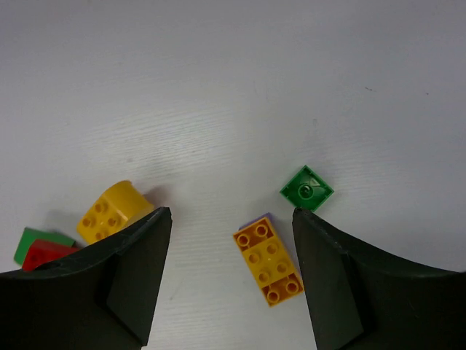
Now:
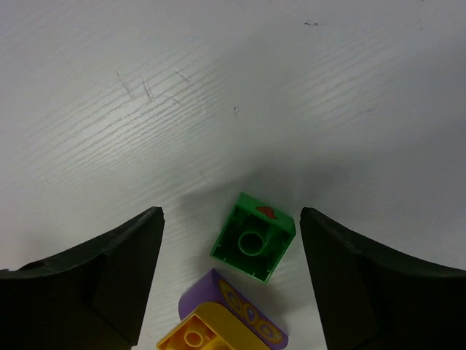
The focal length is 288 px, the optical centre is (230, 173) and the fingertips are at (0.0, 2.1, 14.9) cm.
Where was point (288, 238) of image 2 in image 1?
[328, 193]
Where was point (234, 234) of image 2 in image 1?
[295, 185]
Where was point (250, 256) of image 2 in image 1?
[304, 199]
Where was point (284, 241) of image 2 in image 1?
[325, 194]
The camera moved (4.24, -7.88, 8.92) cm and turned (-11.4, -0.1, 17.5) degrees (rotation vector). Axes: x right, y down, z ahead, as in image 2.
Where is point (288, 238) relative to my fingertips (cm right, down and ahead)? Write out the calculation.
Match in image 1: (328, 193)
Lens distortion: small
With the camera's turn undone = (328, 193) rotated by (11.4, 0.1, -17.5) degrees = (323, 105)
Parallax in y = 105 - 238 = -133 px
Pixels from centre = 105 - 173 = -68 px
Depth = (focal length * move down - pixels from centre * move ahead) / parallax = (288 * (-7.88) - (-68) * 8.92) / (-133) = (-2269.44 - (-606.56)) / (-133) = -1662.88 / (-133) = 12.5 cm
Right of the camera = (x - centre x) * depth / focal length = (288 - 230) * 12.5 / 288 = 2.5 cm
Down from the camera = (y - centre y) * depth / focal length = (238 - 173) * 12.5 / 288 = 2.8 cm
Offset = (right, down, depth) - fingertips = (2.5, 2.8, 12.5) - (0.0, 2.1, 14.9) = (2.5, 0.7, -2.4) cm
Between the fingers? maybe
